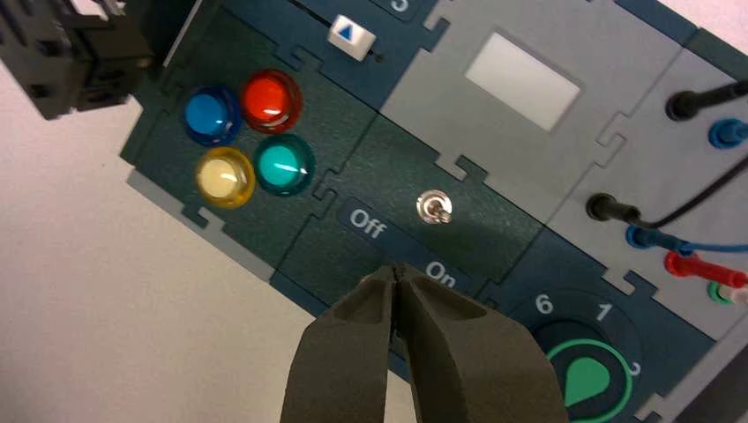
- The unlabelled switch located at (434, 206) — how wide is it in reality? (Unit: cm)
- 1.8cm
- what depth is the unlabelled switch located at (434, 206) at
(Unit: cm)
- 19.2cm
